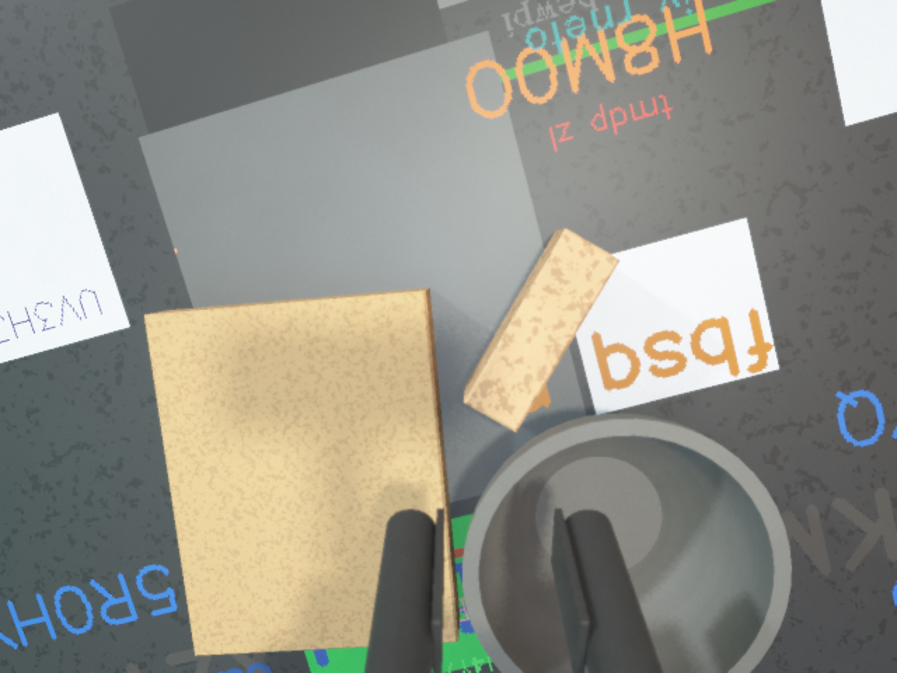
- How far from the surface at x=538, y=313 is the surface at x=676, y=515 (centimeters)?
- 8.0 cm
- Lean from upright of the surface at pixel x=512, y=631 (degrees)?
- 14°
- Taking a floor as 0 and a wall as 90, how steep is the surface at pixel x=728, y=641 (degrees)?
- 80°
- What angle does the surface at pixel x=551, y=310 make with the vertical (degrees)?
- 90°
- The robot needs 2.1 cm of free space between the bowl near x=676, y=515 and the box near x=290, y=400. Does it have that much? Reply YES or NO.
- NO
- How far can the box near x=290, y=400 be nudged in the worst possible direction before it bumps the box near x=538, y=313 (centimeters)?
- 0.8 cm
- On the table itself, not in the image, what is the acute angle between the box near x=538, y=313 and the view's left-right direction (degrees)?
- 60°
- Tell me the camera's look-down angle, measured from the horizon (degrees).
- 82°
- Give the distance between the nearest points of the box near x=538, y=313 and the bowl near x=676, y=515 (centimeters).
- 0.4 cm
